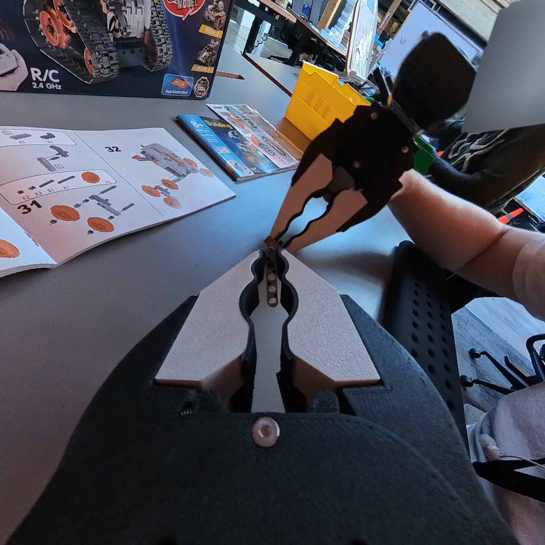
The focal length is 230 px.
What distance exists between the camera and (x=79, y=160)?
0.193m

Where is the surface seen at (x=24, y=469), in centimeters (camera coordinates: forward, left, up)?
(9.8, 10.6, -8.4)

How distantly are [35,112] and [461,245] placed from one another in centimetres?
52.3

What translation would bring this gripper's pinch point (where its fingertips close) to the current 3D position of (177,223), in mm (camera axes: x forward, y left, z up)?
(59, 87, 31)

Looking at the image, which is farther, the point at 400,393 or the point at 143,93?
the point at 143,93

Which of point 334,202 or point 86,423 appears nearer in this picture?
point 86,423

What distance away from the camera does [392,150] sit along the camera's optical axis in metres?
0.206

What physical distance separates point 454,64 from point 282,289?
0.499ft

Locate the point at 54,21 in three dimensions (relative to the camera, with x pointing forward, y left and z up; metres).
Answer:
(0.193, 0.184, 0.213)

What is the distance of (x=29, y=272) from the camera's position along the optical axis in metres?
0.138

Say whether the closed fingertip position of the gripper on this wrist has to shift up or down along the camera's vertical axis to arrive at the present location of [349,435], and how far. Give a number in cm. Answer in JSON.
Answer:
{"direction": "down", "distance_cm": 5.0}

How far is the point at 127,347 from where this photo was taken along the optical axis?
0.140 m

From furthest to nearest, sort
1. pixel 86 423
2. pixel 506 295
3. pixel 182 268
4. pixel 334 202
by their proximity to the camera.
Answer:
pixel 506 295
pixel 334 202
pixel 182 268
pixel 86 423

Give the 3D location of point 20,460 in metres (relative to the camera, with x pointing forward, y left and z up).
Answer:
(0.099, 0.109, -0.081)

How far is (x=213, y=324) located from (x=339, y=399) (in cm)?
4.7

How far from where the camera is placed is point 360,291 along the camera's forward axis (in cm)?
28.8

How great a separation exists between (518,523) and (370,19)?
5.315 ft

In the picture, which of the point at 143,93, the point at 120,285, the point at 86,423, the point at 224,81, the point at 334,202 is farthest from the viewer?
the point at 224,81

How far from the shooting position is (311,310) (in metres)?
0.088

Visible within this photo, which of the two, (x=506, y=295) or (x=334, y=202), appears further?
(x=506, y=295)

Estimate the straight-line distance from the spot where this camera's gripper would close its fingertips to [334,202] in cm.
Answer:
10.5

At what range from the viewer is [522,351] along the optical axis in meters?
2.147

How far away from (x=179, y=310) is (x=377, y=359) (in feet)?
0.234

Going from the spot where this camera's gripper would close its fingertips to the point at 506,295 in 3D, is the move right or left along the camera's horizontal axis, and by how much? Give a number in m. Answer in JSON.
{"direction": "right", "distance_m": 0.347}

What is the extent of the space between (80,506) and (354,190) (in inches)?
9.92

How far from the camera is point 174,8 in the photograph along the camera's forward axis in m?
0.253

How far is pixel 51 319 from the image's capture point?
0.131 m
